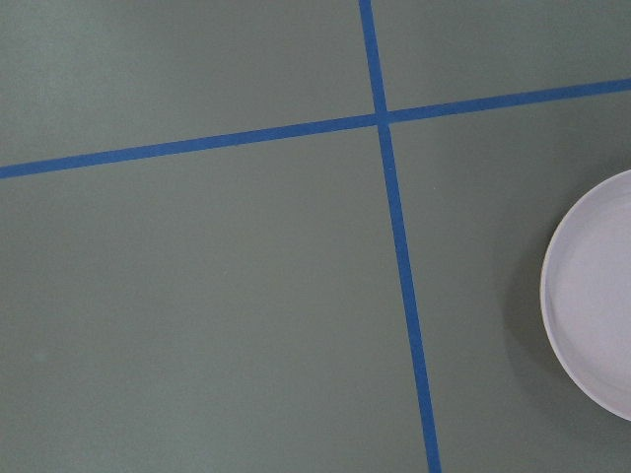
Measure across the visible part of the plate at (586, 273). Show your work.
Physical size ≈ 15.0 cm
Opposite edges: (585, 194), (585, 393)
Size in pixels = 393 - 194 = 199 px
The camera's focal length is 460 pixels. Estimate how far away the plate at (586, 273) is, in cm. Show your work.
Distance from the camera = focal length · physical size / size in pixels = 460 · 15.0 / 199 = 34.7 cm
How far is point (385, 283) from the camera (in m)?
0.374
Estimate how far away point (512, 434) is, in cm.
36.4
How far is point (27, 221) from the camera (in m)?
0.384
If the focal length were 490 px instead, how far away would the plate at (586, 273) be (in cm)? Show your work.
Distance from the camera = focal length · physical size / size in pixels = 490 · 15.0 / 199 = 36.9 cm
